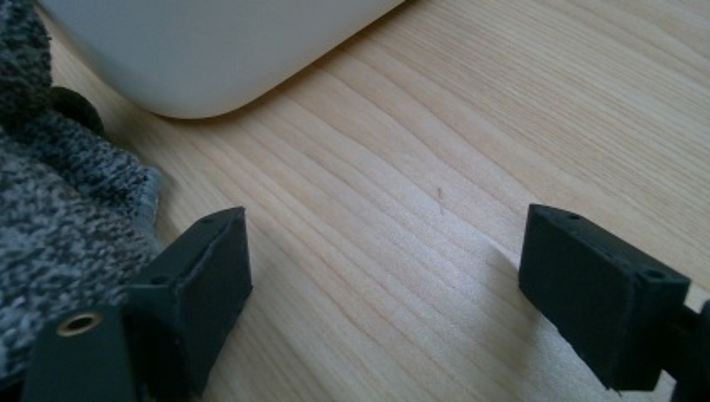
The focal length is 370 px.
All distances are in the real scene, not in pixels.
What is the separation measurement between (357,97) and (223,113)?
5.2 centimetres

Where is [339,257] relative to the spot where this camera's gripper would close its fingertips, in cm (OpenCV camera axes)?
(-1.4, 1.1, 0.2)

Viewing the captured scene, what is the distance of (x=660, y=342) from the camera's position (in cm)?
6.2

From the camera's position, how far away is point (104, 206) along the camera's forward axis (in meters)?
0.11

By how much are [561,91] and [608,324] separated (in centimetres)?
10.9

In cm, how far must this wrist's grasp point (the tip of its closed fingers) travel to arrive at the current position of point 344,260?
1.7

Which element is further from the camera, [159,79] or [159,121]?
[159,121]

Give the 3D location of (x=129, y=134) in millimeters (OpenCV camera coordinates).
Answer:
(-86, -25, 139)

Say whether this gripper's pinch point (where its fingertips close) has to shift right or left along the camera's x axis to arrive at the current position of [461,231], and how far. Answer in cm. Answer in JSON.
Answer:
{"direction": "right", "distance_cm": 2.6}

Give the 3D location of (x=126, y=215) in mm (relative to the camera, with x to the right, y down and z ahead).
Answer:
(-72, 5, 114)

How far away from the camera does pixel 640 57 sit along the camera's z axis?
0.15 metres

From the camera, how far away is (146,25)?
0.333 feet

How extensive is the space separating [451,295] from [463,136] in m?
0.06

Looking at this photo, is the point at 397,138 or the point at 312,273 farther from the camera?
the point at 397,138

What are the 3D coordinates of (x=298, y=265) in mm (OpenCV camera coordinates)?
(-17, 20, 114)

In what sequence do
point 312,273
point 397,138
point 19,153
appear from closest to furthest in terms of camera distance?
point 19,153 < point 312,273 < point 397,138

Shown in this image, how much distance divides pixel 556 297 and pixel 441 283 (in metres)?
0.04

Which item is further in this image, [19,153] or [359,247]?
[359,247]

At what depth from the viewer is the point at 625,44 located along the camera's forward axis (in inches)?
6.12

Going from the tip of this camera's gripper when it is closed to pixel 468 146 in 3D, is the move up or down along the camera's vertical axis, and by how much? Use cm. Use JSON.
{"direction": "up", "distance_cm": 2.6}

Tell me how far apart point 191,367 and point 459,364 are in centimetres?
7.0

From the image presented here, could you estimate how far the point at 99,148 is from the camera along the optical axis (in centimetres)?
11.0

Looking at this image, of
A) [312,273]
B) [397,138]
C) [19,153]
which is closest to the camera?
[19,153]

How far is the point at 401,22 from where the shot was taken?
0.534 ft

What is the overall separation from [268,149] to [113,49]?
54mm

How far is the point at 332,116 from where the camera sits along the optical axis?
140 mm

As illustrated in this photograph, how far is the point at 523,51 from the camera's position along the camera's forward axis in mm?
155
